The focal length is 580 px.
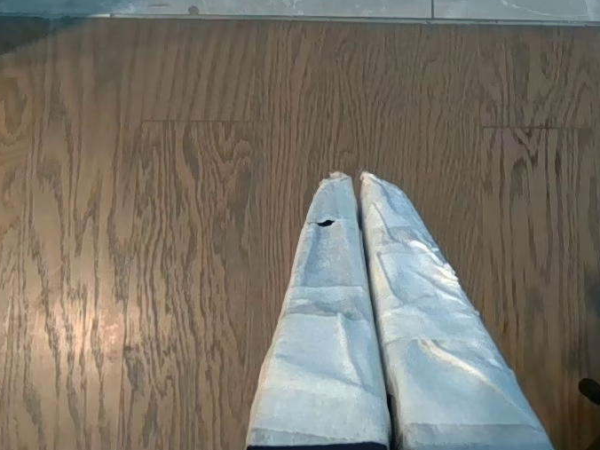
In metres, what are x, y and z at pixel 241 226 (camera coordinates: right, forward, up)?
(-0.067, 0.654, -0.003)

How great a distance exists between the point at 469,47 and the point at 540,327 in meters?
0.335

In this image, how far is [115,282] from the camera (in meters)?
0.644

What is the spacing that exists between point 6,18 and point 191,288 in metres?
0.407

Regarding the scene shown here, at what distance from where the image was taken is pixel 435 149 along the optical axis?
0.666 m

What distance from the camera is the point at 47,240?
2.142ft

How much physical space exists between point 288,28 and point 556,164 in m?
0.353

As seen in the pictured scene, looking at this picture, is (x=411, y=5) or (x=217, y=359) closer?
(x=217, y=359)

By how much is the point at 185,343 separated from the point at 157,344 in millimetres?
30

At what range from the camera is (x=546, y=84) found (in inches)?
26.61

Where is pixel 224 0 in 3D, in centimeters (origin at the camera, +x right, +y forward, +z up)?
(-9.3, 70.4, 27.3)

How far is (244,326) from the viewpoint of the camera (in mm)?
634

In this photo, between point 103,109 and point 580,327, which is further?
point 103,109

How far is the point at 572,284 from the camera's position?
63.7 cm

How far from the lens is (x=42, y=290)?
2.111 ft

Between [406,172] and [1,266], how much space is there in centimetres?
47.0

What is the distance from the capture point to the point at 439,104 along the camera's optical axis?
675 mm

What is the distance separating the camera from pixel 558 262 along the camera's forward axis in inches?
25.24

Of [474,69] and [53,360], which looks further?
[474,69]

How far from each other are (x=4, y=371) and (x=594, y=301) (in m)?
0.651

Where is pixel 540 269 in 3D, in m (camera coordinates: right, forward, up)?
(0.267, 0.640, -0.050)
